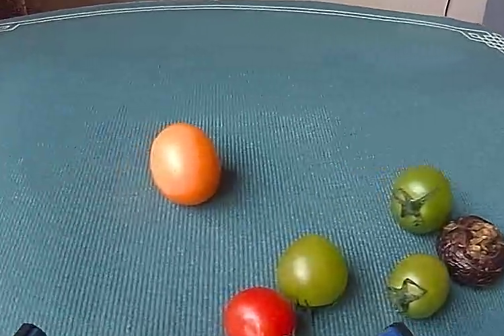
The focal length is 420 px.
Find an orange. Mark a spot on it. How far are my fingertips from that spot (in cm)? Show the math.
Where the fingertips would meet: pixel (208, 322), depth ≈ 13.1 cm
Orange: pixel (184, 163), depth ≈ 19.6 cm
Forward = object depth - fingertip depth = 19.6 - 13.1 = 6.5 cm
Right of the fingertips ≈ -1.2 cm
Down from the fingertips ≈ -5.8 cm
Total distance = √(forward² + right² + down²) = √(6.5² + (-1.2)² + (-5.8)²) = 8.8 cm
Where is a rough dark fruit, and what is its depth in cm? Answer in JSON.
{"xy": [473, 250], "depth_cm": 16.8}
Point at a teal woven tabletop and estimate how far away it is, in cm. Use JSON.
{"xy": [12, 242], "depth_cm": 19.2}
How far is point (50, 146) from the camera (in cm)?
24.4
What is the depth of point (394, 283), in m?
0.163
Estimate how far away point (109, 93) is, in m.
0.287
